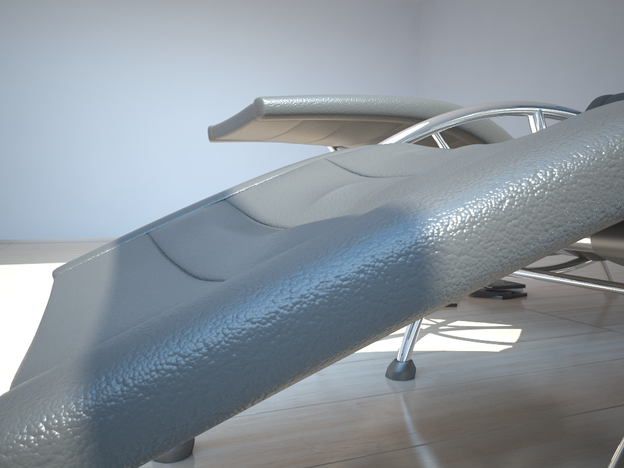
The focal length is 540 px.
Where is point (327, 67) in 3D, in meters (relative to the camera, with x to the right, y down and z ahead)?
(0.19, -1.99, 6.46)

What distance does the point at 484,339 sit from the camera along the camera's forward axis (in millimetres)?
1752

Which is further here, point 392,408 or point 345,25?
point 345,25

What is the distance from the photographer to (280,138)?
5.26ft

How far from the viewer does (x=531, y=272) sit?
94 cm

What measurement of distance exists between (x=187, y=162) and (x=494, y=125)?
483 centimetres

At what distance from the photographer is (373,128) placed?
150 centimetres

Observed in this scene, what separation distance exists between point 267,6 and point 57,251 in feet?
11.7

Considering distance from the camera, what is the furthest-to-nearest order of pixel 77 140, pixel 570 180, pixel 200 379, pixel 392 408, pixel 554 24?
pixel 77 140 → pixel 554 24 → pixel 392 408 → pixel 570 180 → pixel 200 379

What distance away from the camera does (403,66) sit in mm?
6858

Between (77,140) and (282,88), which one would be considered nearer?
(77,140)

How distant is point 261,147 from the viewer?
6.21 m

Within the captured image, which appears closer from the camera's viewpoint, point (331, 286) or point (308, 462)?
point (331, 286)

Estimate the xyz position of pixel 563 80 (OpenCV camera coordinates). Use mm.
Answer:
(2268, -1389, 4877)

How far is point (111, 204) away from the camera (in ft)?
18.5

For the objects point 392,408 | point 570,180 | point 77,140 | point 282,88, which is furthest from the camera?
point 282,88

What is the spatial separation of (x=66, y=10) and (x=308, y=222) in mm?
5810

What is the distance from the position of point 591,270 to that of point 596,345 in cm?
204

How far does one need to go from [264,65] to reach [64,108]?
219 cm

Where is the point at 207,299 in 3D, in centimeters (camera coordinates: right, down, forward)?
(-5, 3, 28)

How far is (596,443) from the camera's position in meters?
1.00

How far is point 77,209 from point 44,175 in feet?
1.46

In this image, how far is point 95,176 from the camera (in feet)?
18.2
